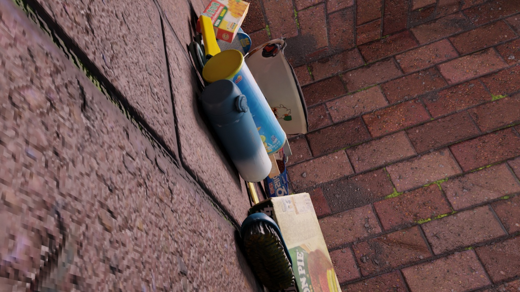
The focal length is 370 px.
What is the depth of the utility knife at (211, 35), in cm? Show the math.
Opposite edges: (201, 14), (214, 55)
Actual size across the view ≈ 7.8 cm
Apparent size = √((214 - 201)² + (55 - 14)²) = 43 px
Distance = focal length × actual size / apparent size = 370 × 7.8 / 43 = 67.1 cm
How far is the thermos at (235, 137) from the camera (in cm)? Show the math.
Opposite edges: (214, 82), (262, 179)
Actual size across the view ≈ 17.8 cm
Apparent size = √((262 - 214)² + (179 - 82)²) = 108 px
Distance = focal length × actual size / apparent size = 370 × 17.8 / 108 = 61.0 cm
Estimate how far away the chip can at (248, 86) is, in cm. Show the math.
Opposite edges: (213, 56), (286, 141)
Actual size across the view ≈ 19.7 cm
Apparent size = √((286 - 213)² + (141 - 56)²) = 112 px
Distance = focal length × actual size / apparent size = 370 × 19.7 / 112 = 65.1 cm
